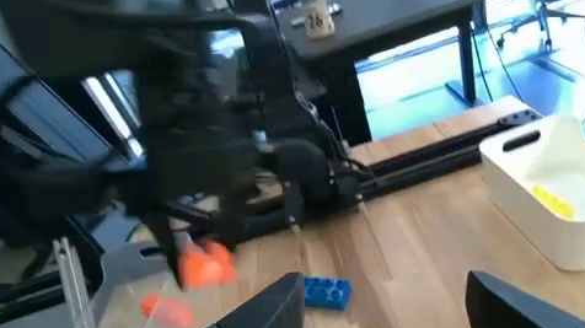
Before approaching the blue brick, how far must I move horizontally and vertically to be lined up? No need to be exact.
38 mm to the left, then 195 mm down

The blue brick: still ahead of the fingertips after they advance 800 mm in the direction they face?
No

